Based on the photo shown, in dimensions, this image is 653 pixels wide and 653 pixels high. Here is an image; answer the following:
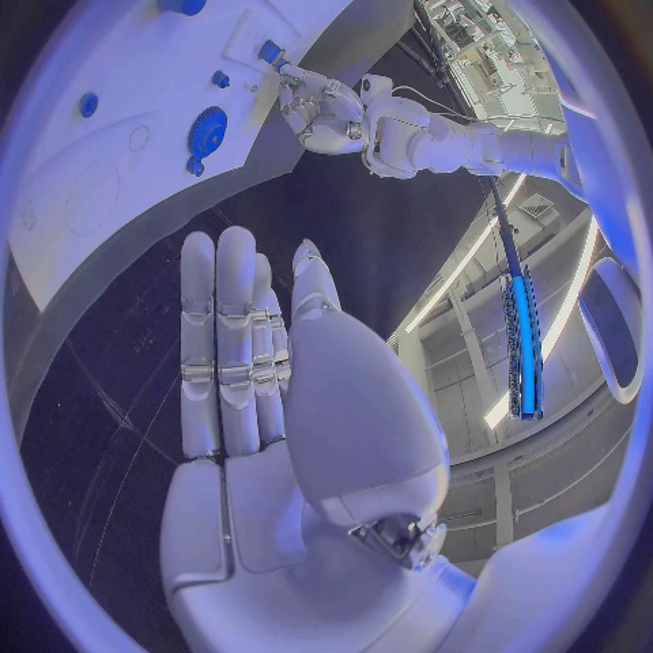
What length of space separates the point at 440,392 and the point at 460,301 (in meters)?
1.149

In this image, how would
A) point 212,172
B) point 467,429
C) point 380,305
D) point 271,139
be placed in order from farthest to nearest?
point 467,429 → point 380,305 → point 271,139 → point 212,172

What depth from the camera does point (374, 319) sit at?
1376 mm

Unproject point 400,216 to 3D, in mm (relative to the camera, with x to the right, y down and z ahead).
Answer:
(506, -549, 1013)

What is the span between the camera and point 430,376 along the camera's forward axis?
8.390 feet

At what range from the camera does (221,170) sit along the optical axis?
26.6 cm

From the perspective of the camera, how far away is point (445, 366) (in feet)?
8.058

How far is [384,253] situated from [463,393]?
2254 millimetres

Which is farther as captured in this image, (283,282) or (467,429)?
(467,429)

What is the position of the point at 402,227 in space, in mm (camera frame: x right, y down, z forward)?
(526, -505, 1048)

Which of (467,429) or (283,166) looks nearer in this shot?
(283,166)

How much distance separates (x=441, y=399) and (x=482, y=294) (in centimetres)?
150.3

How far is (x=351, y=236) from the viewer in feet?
3.462

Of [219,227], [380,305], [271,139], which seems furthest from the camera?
[380,305]

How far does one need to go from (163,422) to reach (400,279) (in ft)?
4.849

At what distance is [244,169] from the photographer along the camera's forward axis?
0.343m

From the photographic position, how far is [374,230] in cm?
104.8

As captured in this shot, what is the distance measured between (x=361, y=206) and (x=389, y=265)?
0.388m

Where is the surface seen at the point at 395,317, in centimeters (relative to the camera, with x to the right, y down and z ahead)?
(59.7, -5.4, 138.9)

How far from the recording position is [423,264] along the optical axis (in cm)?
118.4

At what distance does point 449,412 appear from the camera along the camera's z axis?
84.83 inches

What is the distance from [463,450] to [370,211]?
8.416 feet

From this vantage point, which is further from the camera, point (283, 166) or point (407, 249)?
point (407, 249)
